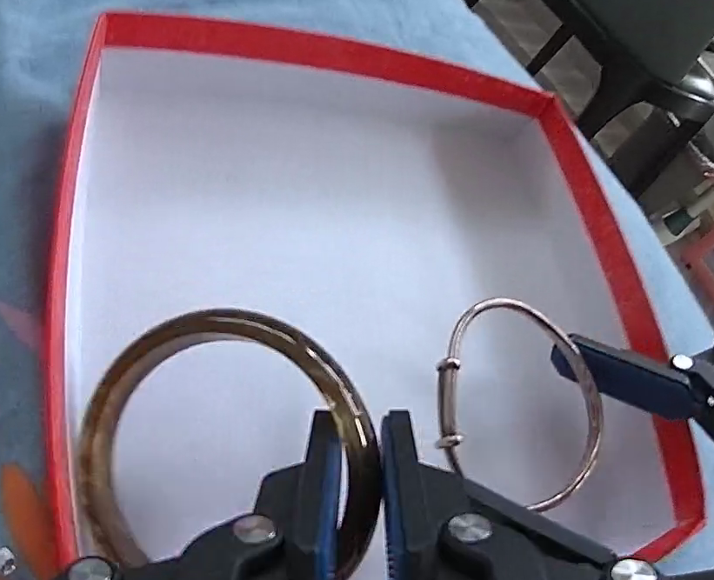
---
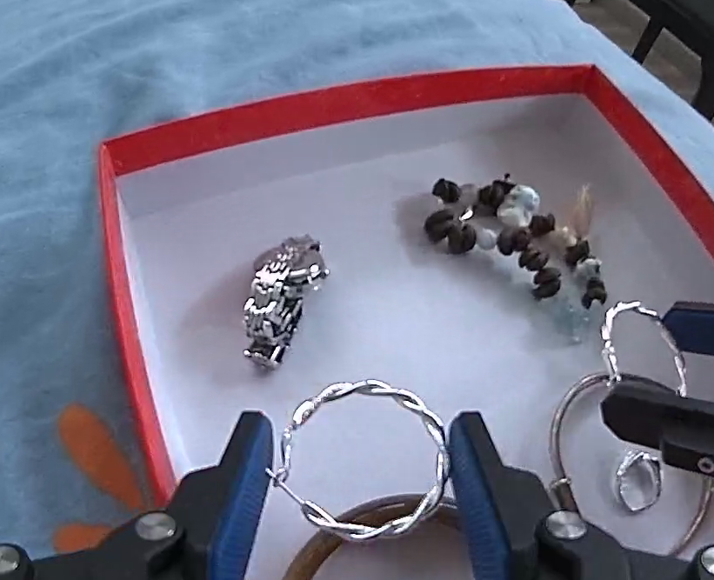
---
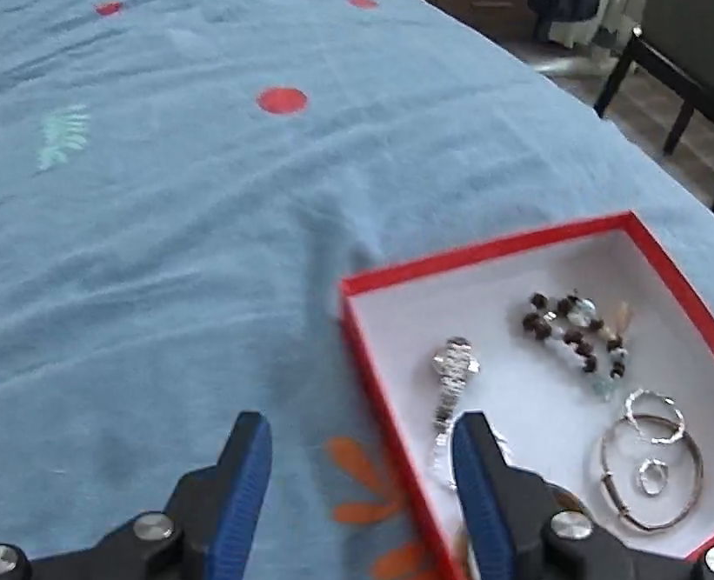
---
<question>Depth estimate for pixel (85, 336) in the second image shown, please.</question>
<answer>14.9 cm</answer>
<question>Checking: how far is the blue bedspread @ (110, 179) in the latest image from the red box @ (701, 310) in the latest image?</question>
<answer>41.9 cm</answer>
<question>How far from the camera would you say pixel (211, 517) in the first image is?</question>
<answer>13.5 cm</answer>
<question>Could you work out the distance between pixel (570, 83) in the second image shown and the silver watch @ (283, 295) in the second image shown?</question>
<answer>15.3 cm</answer>
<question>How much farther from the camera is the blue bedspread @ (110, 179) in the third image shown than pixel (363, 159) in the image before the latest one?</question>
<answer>16.7 cm</answer>
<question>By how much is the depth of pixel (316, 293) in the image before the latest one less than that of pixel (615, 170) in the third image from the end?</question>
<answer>105.8 cm</answer>
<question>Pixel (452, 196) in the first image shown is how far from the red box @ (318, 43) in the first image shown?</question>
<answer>8.6 cm</answer>
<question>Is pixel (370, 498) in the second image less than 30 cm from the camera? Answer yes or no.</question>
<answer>Yes</answer>
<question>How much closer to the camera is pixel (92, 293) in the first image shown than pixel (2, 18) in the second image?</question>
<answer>10.1 cm</answer>
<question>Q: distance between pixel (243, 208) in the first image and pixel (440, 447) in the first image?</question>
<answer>10.5 cm</answer>
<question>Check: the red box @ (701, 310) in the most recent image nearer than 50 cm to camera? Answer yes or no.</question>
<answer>Yes</answer>
